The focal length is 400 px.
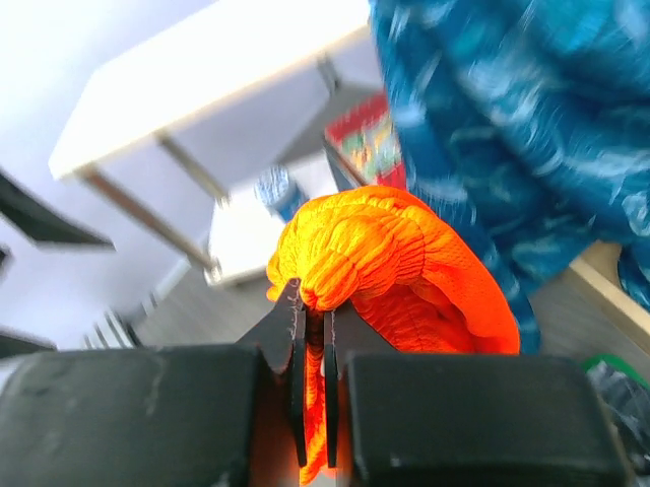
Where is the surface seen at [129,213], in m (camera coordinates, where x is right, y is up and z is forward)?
(-0.268, 0.040, 0.539)

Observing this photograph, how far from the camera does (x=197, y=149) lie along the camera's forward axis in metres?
0.807

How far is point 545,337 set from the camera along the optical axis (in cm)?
46.5

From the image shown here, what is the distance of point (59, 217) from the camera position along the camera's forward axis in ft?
1.052

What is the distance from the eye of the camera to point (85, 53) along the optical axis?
2.024ft

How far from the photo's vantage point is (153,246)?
0.825 m

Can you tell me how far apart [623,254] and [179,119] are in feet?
1.614

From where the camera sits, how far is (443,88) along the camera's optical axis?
0.764 feet

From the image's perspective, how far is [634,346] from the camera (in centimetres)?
42.3

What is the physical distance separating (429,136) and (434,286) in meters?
0.136

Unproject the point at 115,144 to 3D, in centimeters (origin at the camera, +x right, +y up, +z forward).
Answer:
(-23.1, 10.8, 43.2)

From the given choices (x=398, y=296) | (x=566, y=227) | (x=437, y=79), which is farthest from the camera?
(x=566, y=227)

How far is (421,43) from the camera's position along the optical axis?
0.212 m

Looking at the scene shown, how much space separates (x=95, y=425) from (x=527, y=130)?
0.270m

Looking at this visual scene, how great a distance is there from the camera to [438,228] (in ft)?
0.460

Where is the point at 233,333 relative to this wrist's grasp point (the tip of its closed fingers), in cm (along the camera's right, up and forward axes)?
(-15.5, -13.5, 52.3)

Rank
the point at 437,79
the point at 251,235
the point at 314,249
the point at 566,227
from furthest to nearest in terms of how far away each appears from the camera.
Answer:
the point at 251,235 > the point at 566,227 > the point at 437,79 > the point at 314,249

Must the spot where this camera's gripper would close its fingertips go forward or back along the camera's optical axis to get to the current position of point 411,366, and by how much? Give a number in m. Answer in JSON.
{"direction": "back", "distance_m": 0.114}

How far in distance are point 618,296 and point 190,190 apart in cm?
74.3

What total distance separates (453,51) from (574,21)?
55 millimetres

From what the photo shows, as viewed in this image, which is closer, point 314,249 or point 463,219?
point 314,249

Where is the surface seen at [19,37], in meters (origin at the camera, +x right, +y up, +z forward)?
(-0.435, 0.292, 0.559)

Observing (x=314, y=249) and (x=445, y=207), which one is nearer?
(x=314, y=249)

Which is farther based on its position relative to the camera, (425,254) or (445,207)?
(445,207)

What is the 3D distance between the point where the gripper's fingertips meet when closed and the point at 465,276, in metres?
0.053

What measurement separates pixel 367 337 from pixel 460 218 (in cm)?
22.2

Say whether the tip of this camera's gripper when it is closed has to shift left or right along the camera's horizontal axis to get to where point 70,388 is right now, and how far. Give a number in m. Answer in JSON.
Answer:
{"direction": "left", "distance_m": 0.018}
